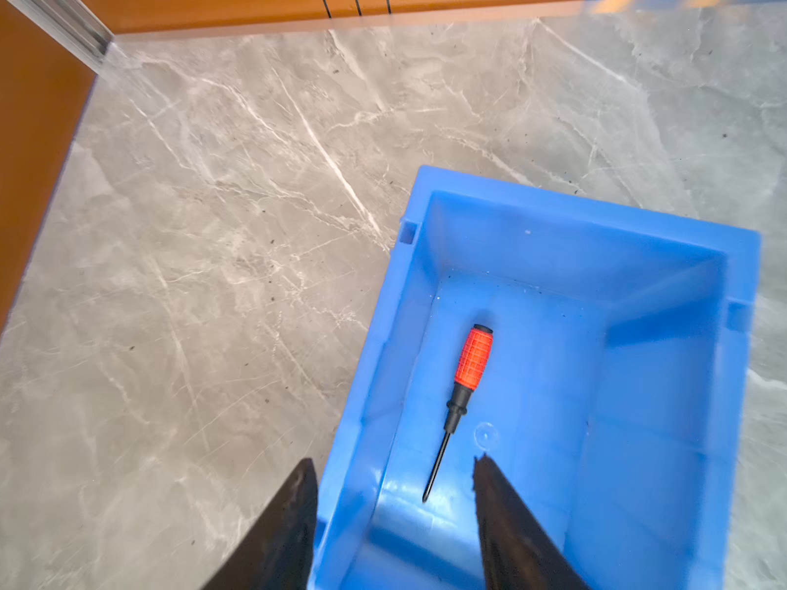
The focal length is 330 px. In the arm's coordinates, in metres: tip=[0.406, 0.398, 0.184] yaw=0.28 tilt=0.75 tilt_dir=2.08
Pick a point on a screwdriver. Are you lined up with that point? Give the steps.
Screwdriver: pixel (473, 359)
Spot straight below the gripper: (439, 416)
Gap right in the image ≈ 0.027 m
Gap up in the image ≈ 0.038 m
Image right, in the arm's axes = (cos(yaw), sin(yaw)) = (cos(0.28), sin(0.28)) = (0.961, 0.276)
Image up, in the arm's axes = (-sin(yaw), cos(yaw)) = (-0.276, 0.961)
Move = gap right × image right + gap up × image up = 0.027 × (0.961, 0.276) + 0.038 × (-0.276, 0.961) = (0.015, 0.044) m
New position = tip + move = (0.406, 0.398) + (0.015, 0.044) = (0.421, 0.442) m
Distance to move = √(0.015² + 0.044²) = 0.046 m
Lined up (within 0.02 m)? 0.046 ≥ 0.02, so no
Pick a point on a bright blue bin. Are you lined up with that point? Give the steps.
Bright blue bin: pixel (611, 293)
Spot straight below the gripper: (439, 416)
Gap right in the image ≈ 0.115 m
Gap up in the image ≈ 0.074 m
Image right, in the arm's axes = (cos(yaw), sin(yaw)) = (cos(0.28), sin(0.28)) = (0.961, 0.276)
Image up, in the arm's axes = (-sin(yaw), cos(yaw)) = (-0.276, 0.961)
Move = gap right × image right + gap up × image up = 0.115 × (0.961, 0.276) + 0.074 × (-0.276, 0.961) = (0.090, 0.103) m
New position = tip + move = (0.406, 0.398) + (0.090, 0.103) = (0.496, 0.501) m
Distance to move = √(0.090² + 0.103²) = 0.137 m
Lined up (within 0.02 m)? 0.137 ≥ 0.02, so no
